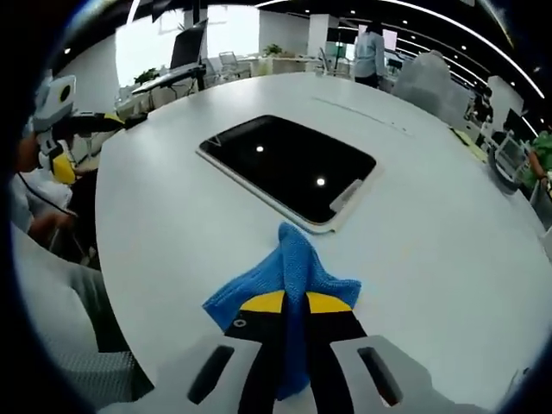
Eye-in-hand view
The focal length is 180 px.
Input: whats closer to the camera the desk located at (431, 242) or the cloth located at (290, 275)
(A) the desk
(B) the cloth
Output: B
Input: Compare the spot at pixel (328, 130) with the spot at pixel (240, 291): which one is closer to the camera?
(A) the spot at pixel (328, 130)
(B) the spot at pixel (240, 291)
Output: B
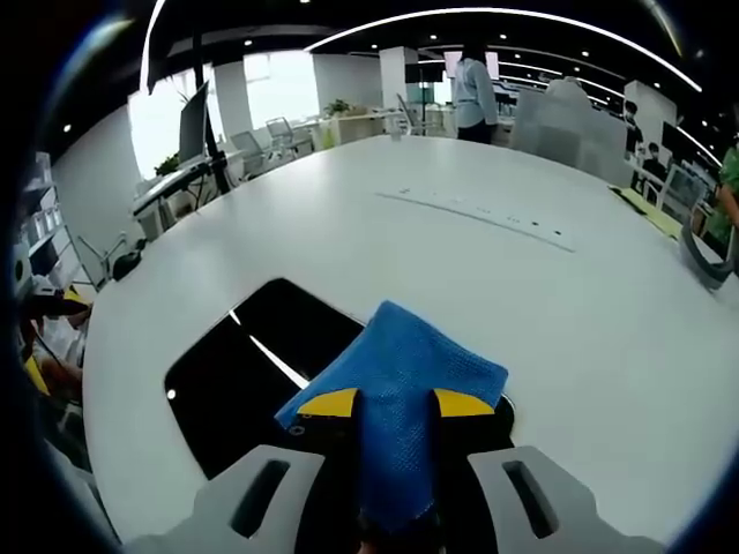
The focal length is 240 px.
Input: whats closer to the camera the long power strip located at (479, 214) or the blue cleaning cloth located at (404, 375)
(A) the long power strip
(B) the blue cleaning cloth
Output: B
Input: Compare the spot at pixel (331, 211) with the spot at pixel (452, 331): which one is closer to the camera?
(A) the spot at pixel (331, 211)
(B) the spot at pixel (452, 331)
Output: B
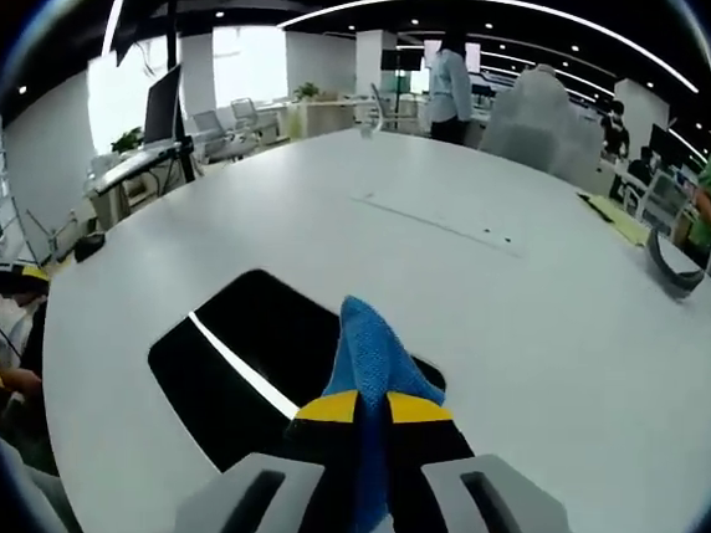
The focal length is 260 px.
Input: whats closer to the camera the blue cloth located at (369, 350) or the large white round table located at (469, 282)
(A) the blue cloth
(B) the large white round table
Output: A
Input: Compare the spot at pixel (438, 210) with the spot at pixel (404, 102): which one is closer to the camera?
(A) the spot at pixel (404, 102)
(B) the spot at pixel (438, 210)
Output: B
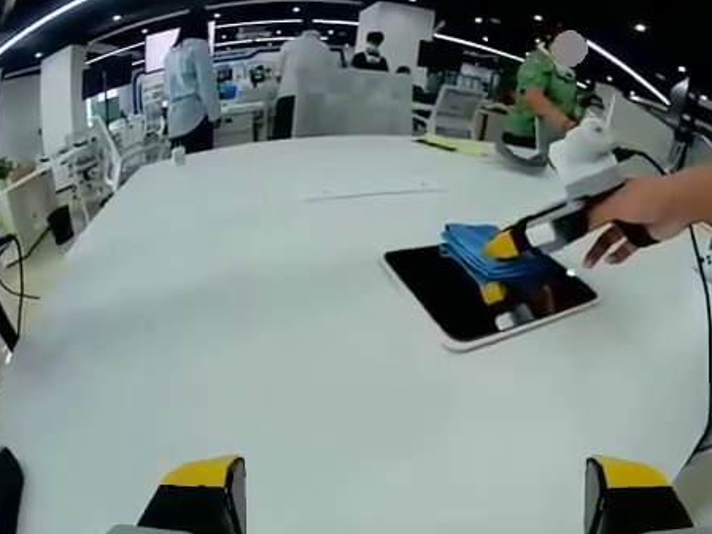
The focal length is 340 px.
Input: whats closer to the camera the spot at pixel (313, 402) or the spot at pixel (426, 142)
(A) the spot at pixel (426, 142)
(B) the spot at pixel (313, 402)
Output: B
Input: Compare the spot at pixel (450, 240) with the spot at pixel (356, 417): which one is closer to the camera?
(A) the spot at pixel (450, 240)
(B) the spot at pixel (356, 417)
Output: B
